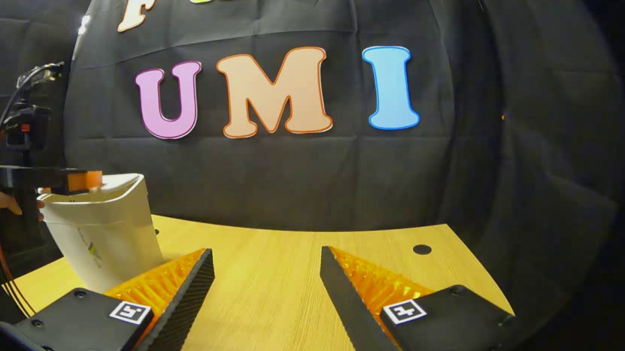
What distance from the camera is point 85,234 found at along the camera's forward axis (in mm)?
245

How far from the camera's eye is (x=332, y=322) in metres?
0.36

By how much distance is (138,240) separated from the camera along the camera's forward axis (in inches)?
13.07

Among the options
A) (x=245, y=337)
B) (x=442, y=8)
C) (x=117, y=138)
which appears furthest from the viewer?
(x=117, y=138)

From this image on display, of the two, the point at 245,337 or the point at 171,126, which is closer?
the point at 245,337

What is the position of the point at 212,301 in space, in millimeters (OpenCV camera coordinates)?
(-181, 286, 398)

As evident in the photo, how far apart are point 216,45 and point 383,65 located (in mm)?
554

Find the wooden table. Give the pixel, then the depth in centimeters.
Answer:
[271, 291], 44.9 centimeters

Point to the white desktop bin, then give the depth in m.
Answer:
(105, 239), 0.270 m

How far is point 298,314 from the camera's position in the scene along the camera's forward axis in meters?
0.39

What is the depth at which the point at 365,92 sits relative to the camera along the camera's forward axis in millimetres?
698

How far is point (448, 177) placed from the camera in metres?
0.74

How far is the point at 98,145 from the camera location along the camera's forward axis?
763 millimetres

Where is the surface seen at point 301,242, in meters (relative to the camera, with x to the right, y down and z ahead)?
(-0.023, 0.208, 0.663)

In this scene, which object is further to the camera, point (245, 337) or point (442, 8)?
point (442, 8)

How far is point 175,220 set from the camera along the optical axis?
0.76 m

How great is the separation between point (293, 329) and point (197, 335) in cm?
16.5

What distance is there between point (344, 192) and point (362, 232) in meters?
0.15

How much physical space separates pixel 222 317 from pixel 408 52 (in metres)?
0.92
